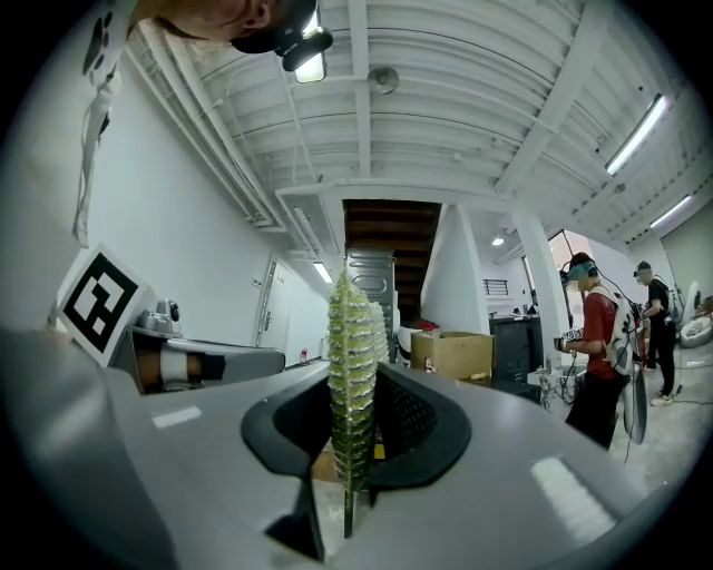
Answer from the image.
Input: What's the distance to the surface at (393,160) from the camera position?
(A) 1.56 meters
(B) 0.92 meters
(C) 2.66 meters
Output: A
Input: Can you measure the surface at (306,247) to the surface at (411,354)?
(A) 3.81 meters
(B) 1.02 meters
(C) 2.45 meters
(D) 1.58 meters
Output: C
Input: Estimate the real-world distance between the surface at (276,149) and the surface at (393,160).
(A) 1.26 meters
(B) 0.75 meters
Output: A
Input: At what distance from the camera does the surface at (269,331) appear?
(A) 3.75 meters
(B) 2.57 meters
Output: B
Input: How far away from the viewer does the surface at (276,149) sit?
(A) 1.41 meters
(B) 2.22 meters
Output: A
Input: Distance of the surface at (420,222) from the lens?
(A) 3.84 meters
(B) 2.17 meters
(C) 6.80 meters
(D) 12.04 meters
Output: B
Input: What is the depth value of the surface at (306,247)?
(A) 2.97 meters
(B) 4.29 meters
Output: A
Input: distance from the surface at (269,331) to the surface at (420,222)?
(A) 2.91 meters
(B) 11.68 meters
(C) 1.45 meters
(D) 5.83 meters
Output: A
